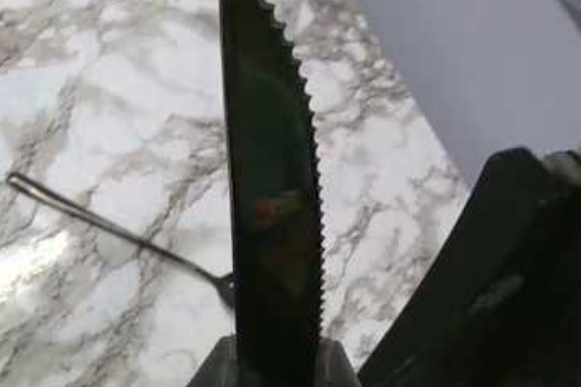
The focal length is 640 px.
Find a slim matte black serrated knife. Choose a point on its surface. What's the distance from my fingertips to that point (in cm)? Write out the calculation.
Where the fingertips would meet: at (284, 353), depth ≈ 14.9 cm
Slim matte black serrated knife: at (272, 166), depth ≈ 11.1 cm
Forward = object depth - fingertip depth = 11.1 - 14.9 = -3.8 cm
Right of the fingertips ≈ 0.0 cm
Down from the fingertips ≈ -3.7 cm
Total distance = √(forward² + right² + down²) = √((-3.8)² + 0.0² + (-3.7)²) = 5.3 cm
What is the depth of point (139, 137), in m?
0.460
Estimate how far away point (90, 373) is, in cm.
39.0
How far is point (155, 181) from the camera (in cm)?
45.9
